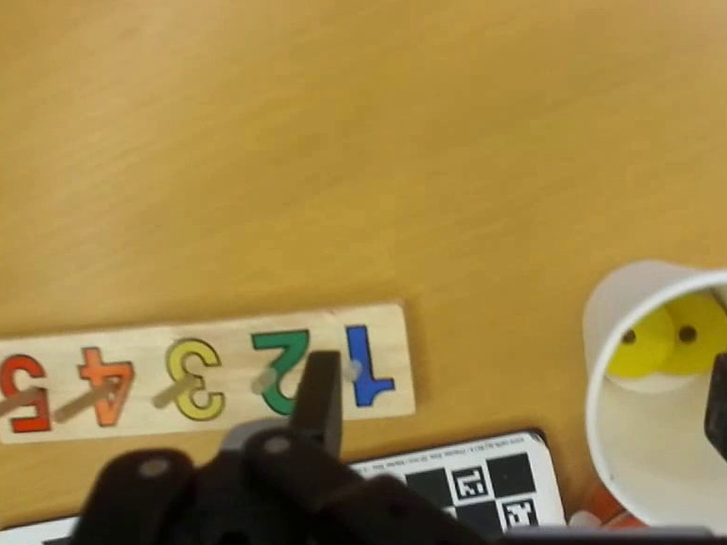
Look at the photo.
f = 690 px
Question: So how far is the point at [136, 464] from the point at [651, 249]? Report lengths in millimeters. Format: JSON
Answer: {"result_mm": 254}

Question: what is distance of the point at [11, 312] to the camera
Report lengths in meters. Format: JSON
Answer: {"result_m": 0.36}

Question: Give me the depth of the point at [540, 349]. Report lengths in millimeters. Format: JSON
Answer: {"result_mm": 316}

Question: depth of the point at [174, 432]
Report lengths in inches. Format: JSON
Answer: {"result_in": 14}

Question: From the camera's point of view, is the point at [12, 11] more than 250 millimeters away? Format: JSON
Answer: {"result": true}

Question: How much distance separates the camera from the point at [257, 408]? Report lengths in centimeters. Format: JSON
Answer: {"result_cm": 33}

